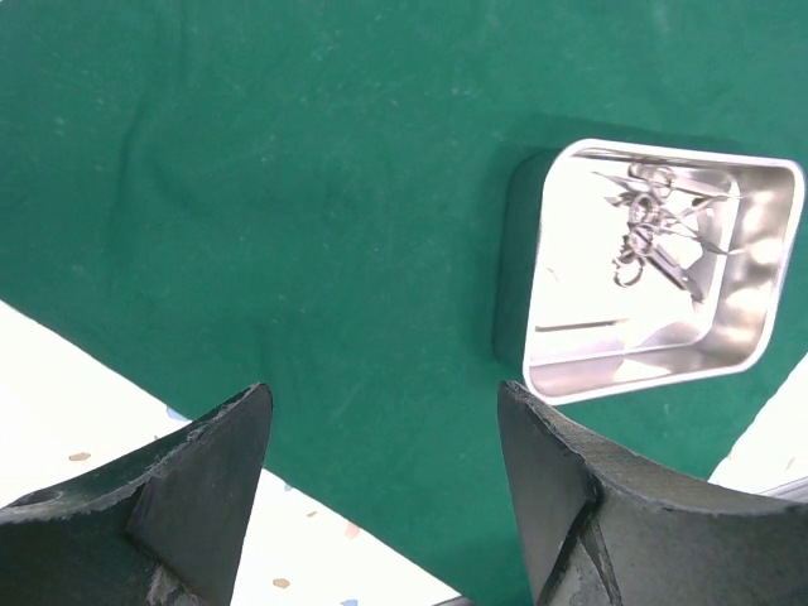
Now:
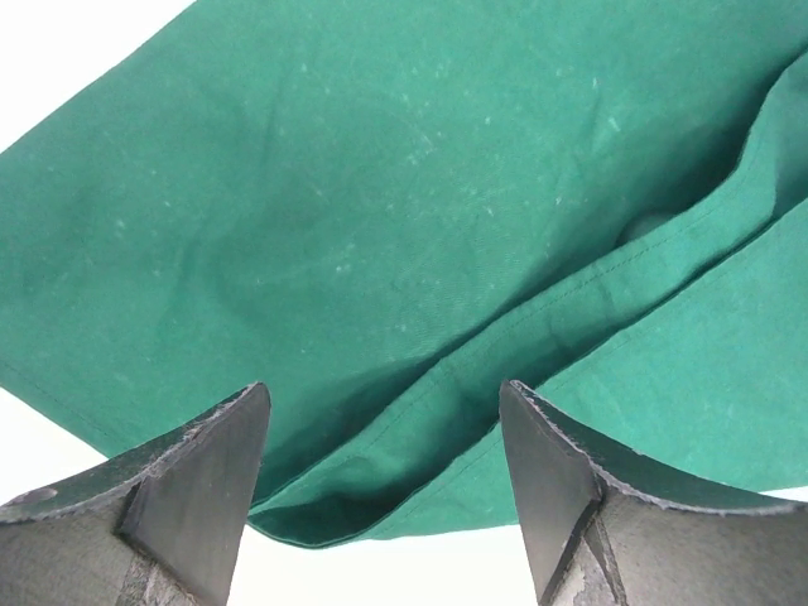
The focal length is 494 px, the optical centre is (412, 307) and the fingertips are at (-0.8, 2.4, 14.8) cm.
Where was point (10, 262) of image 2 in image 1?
out of view
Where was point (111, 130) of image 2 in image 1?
[41, 33]
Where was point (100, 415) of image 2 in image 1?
[65, 307]
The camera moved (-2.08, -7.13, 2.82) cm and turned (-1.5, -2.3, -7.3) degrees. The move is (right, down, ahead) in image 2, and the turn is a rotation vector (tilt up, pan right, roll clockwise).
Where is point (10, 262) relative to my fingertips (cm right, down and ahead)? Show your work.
In image 1: out of view, so can't triangulate
Depth ≈ 17.5 cm
Right of the camera ≈ -14.5 cm
Down from the camera ≈ -1.6 cm
From the fingertips = (right, down, depth) − fingertips = (-14.5, -1.6, 17.5) − (-0.8, 2.4, 14.8) = (-13.7, -4.0, 2.7) cm
If I closed now, would that point be between the fingertips? no
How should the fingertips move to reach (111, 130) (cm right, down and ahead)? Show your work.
In image 1: (41, 33)
Lens distortion: small
Corrected for the turn = (41, 33) rotated by (1.5, 2.3, 7.3) degrees = (103, -20)
Parallax in y = -20 − 130 = -150 px
Pixels from centre = -20 − 307 = -327 px
Depth = (focal length × move down − pixels from centre × move ahead) ÷ parallax = (494 × (-7.13) − (-327) × 2.82) ÷ (-150) = (-3522.22 − (-922.14)) ÷ (-150) = -2600.08 ÷ (-150) = 17.3 cm
Right of the camera ≈ -10.7 cm
Down from the camera ≈ -6.3 cm
From the fingertips = (right, down, depth) − fingertips = (-10.7, -6.3, 17.3) − (-0.8, 2.4, 14.8) = (-9.9, -8.7, 2.5) cm
If I closed now, would that point be between the fingertips? no
